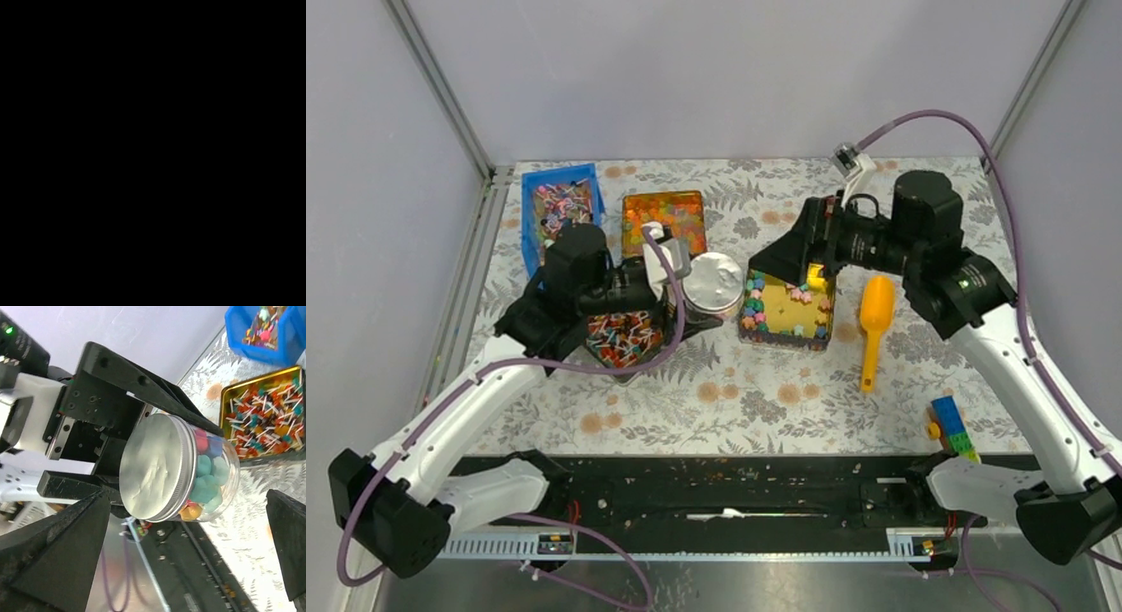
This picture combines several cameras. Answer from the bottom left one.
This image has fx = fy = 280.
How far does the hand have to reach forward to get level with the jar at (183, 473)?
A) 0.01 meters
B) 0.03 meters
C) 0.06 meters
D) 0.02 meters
B
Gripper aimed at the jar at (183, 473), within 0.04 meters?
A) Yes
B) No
A
